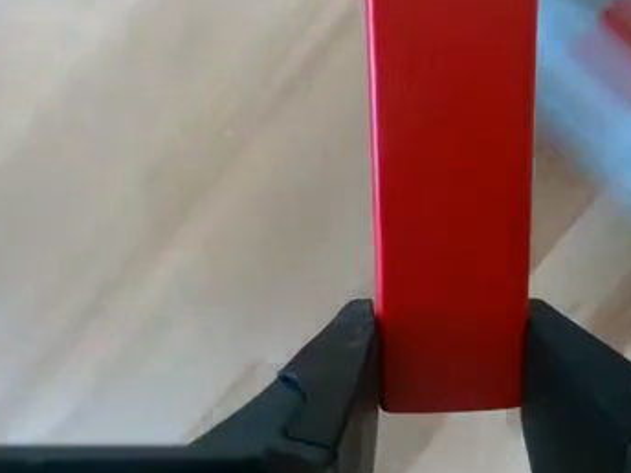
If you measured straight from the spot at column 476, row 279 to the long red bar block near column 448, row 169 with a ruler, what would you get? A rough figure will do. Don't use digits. Two centimetres.
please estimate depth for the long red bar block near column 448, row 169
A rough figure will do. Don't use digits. Nine centimetres.
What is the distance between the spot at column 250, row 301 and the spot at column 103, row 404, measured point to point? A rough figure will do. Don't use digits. Seven centimetres.
